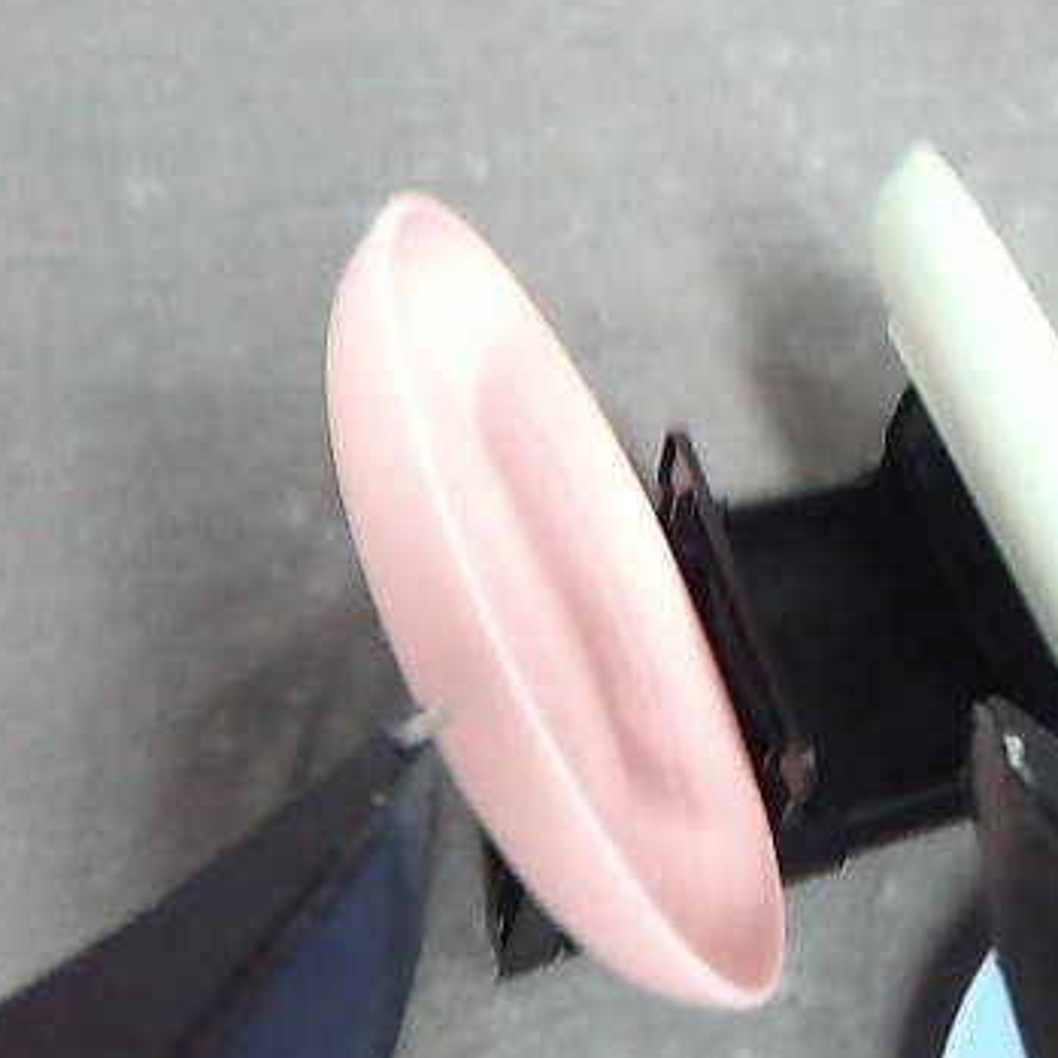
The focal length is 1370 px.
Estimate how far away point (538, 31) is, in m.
0.589
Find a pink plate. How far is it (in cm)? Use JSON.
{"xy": [541, 622], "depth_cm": 36.9}
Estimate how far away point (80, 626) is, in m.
0.402
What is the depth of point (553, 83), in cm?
57.3
